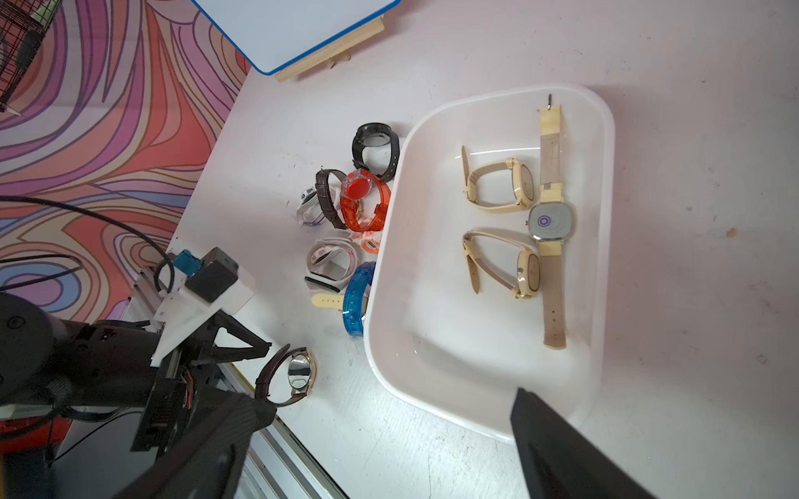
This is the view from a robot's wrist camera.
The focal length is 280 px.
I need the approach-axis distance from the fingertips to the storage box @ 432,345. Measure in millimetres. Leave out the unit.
143

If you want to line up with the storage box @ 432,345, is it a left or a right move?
right

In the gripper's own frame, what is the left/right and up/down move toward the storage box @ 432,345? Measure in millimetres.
right 43, down 113

